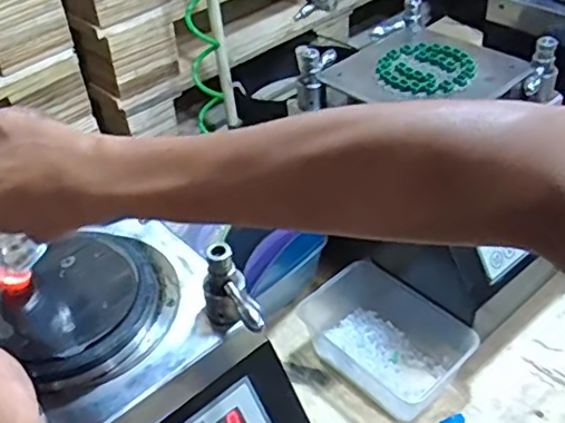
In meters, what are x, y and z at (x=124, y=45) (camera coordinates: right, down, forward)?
(-0.254, -0.267, 0.998)

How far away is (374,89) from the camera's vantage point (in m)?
0.683

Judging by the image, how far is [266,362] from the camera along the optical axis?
0.532 m

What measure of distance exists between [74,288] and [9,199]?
157 millimetres

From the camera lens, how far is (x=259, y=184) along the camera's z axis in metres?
0.335

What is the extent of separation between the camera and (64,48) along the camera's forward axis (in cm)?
93.0

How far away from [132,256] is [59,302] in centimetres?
7.1

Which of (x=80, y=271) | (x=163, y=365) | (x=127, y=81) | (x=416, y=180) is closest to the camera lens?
(x=416, y=180)

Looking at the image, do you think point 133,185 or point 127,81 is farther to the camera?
point 127,81

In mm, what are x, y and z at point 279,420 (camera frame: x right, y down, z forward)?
(-3, 177, 537)

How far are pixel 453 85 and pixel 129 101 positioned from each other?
572 millimetres

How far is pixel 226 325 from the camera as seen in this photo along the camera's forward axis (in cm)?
49.9

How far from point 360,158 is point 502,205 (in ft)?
0.226

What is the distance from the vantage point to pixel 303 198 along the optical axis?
336 millimetres

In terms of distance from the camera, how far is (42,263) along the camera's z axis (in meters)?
0.509

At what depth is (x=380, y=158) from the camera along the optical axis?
313 mm

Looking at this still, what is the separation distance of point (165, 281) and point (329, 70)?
1.059ft

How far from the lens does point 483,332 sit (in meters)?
0.816

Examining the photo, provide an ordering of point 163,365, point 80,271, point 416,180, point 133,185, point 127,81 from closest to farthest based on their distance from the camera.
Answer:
1. point 416,180
2. point 133,185
3. point 163,365
4. point 80,271
5. point 127,81

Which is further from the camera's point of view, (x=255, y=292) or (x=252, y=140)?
(x=255, y=292)

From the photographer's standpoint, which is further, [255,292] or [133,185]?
[255,292]

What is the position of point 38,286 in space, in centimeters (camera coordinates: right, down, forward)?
(-20.2, 6.2, 51.2)

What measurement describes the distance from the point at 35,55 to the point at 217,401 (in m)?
0.630
